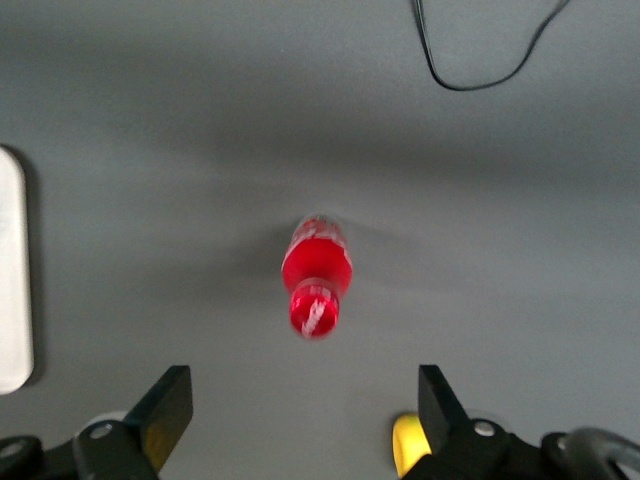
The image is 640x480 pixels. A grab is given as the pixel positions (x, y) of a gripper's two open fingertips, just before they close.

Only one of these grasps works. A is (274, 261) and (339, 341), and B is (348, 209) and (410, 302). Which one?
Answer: A

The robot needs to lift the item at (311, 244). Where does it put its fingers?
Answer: [[273, 283], [355, 287]]

